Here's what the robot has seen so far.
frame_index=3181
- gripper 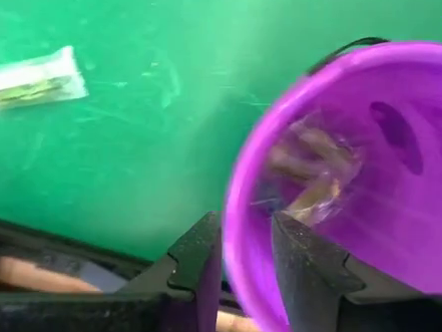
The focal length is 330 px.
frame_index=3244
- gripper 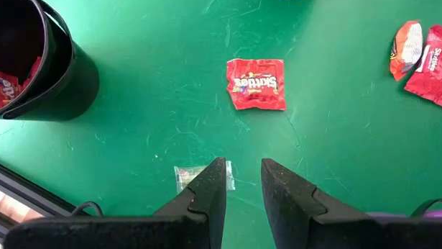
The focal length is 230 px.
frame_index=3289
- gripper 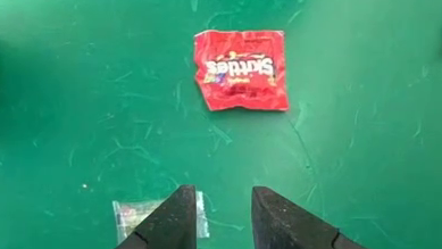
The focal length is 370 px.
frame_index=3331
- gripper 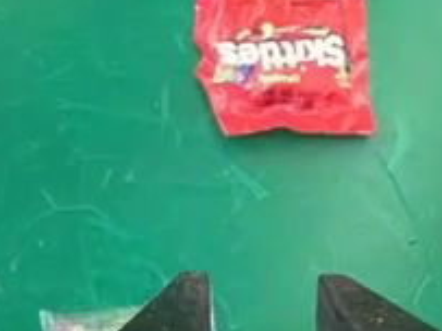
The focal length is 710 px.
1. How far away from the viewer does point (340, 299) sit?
Approx. 9.6 cm
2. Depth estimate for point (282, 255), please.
Approx. 31.3 cm
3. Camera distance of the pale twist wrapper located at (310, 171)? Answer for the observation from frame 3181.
Approx. 26.4 cm
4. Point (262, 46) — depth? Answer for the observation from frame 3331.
Approx. 31.7 cm
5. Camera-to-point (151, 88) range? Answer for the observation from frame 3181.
Approx. 25.7 cm
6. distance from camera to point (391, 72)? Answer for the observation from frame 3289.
Approx. 33.3 cm
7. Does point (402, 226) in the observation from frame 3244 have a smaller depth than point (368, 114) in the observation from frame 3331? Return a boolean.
True
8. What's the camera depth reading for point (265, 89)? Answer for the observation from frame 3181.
Approx. 26.9 cm
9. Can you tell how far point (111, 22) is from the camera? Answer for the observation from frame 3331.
Approx. 33.2 cm
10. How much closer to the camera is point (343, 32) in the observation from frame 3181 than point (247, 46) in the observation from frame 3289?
5.7 cm
